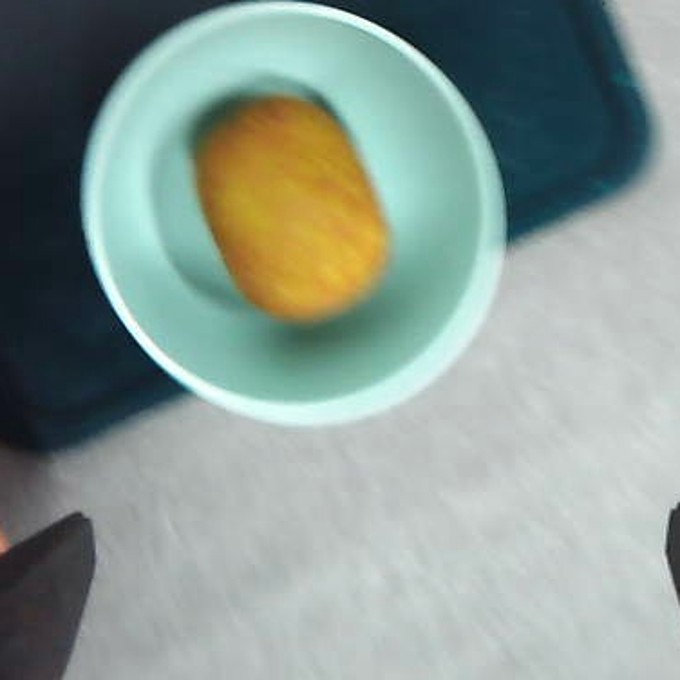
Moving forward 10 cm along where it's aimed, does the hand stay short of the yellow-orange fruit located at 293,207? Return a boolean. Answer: True
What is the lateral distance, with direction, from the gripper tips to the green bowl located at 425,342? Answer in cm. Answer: right: 1.2
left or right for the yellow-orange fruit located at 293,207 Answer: left
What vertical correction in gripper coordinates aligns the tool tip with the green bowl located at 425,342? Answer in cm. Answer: down: 2.3
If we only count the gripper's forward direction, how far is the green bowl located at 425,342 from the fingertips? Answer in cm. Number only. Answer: 13.9
